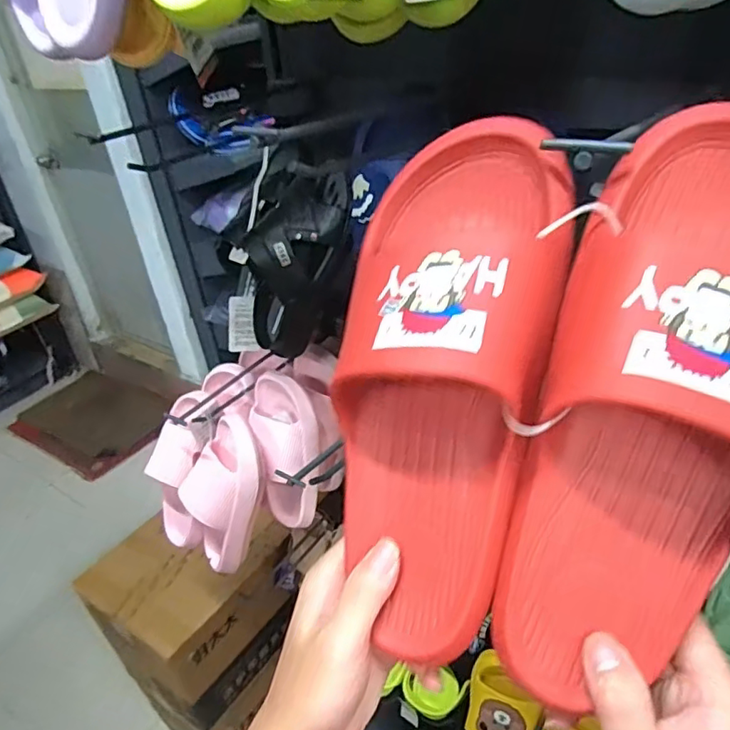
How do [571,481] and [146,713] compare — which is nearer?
[571,481]

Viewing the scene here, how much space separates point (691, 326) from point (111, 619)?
4.187ft

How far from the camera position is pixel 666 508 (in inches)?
10.12

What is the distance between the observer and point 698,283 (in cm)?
22.5

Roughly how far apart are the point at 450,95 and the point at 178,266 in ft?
7.272

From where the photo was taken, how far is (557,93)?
27.91 inches

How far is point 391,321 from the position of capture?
10.29 inches

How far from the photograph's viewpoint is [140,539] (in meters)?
1.304

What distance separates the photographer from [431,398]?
0.297 m

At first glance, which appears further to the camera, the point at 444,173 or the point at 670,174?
the point at 444,173

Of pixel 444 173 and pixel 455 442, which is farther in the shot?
pixel 444 173

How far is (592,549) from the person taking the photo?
0.262m

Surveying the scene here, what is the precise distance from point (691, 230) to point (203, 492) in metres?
0.695

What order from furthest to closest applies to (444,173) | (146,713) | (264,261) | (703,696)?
(146,713)
(264,261)
(444,173)
(703,696)

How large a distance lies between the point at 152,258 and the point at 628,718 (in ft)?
9.265

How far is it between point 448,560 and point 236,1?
348mm

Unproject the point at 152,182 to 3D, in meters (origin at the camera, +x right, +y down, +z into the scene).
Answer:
(-0.900, -0.758, 2.440)

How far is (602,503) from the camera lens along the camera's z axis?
260 mm

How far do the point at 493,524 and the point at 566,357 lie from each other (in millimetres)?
85

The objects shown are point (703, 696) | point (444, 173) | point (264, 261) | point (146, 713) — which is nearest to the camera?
point (703, 696)

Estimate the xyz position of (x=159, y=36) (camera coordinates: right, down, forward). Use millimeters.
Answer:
(-200, -315, 571)

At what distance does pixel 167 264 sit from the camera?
2719 millimetres

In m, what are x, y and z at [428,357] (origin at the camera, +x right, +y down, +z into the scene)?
(0.027, -0.002, 0.243)
